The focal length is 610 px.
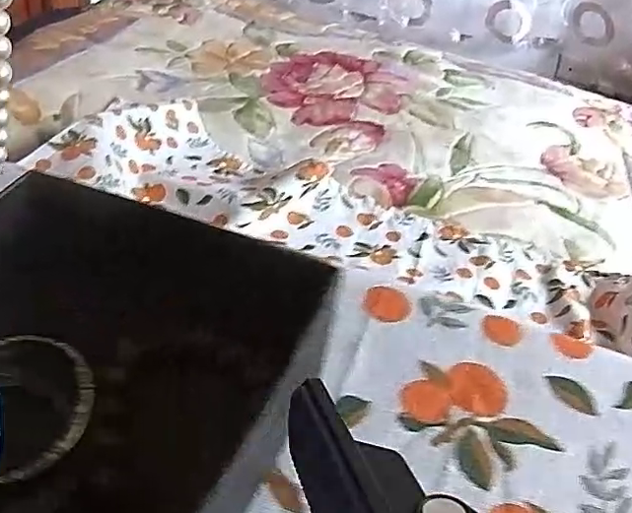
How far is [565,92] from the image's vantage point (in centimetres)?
115.3

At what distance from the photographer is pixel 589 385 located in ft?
0.78

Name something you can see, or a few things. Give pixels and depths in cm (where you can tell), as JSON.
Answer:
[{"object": "bangle", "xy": [49, 396]}, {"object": "orange-print cloth", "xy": [591, 465], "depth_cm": 20.8}, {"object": "black box", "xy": [246, 288], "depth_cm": 20.0}]

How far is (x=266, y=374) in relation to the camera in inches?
8.28

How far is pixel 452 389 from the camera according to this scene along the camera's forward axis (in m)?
0.23

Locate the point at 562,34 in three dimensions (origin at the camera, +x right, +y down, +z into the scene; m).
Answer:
(0.847, -0.690, 1.786)

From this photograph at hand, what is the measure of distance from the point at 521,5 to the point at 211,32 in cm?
112.6

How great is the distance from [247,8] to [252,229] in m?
0.80

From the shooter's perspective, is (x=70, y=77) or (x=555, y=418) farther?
(x=70, y=77)

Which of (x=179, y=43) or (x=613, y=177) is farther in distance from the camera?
(x=179, y=43)

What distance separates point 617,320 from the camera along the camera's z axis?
0.64 meters

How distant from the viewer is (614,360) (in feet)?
0.81

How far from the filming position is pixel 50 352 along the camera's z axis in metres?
0.20

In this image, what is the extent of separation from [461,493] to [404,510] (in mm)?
124

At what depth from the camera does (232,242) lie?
0.20 m

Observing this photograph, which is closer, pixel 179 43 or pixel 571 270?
pixel 571 270

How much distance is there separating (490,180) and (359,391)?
71.5cm

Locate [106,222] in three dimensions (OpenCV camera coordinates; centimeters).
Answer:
(-7.5, -1.3, 21.0)
